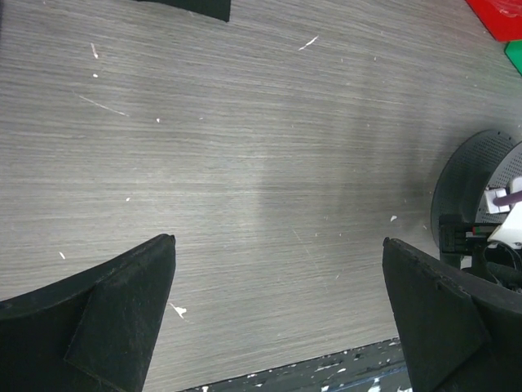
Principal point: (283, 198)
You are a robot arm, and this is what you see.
<question>What is the vector from the point where the gripper's fingertips close together to the grey spool? Camera axes: x right, y up, z backward. Unit: centimetres.</question>
<answer>(29.8, 6.7, -28.6)</answer>
